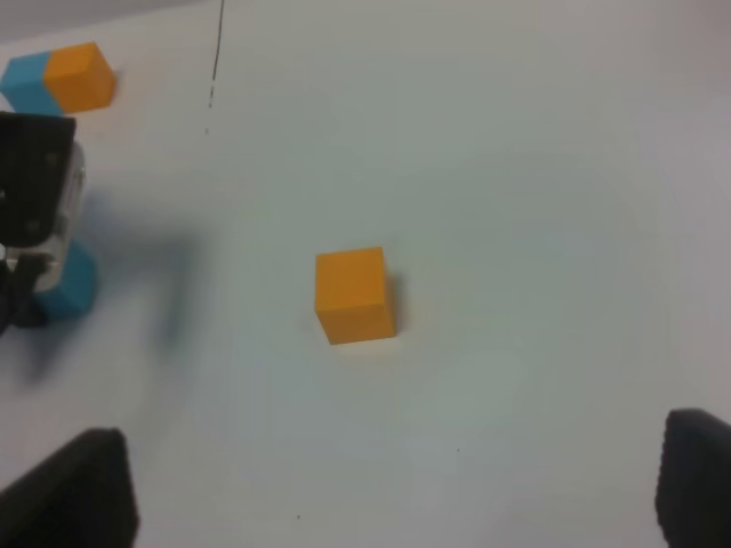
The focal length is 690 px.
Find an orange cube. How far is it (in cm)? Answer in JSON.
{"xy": [355, 295], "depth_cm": 33.2}
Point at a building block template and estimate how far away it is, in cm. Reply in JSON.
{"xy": [57, 78], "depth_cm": 48.3}
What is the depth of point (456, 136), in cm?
45.1
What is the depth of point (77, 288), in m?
0.387
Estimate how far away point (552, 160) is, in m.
0.428
